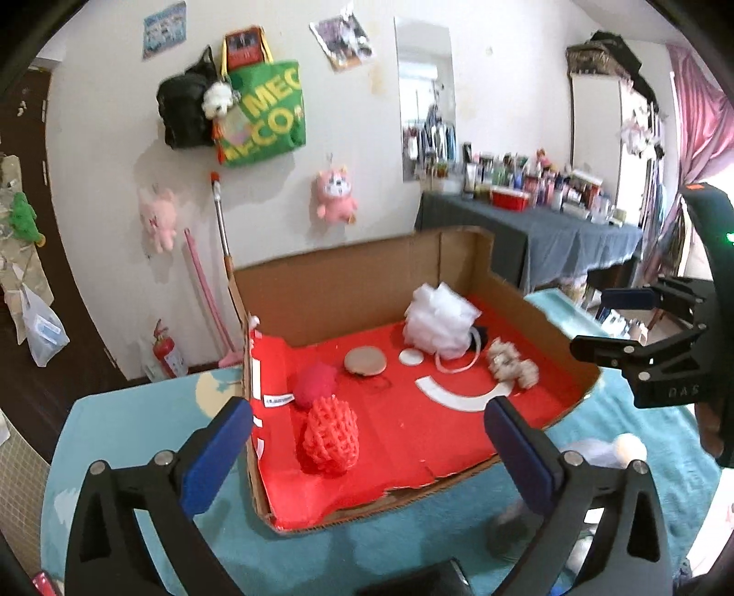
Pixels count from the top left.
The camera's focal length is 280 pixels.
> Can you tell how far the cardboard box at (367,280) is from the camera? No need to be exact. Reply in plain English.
Close to 38cm.
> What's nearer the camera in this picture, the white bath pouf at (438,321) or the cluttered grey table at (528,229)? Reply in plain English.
The closer one is the white bath pouf.
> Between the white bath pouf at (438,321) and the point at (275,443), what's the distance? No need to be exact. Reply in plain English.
Roughly 24cm in a straight line.
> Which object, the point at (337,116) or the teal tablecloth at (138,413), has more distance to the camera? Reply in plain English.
The point at (337,116), by depth.
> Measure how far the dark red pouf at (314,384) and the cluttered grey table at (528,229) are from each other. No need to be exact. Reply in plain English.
About 80cm apart.
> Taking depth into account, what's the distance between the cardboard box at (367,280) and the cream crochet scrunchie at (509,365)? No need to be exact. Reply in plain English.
Close to 22cm.
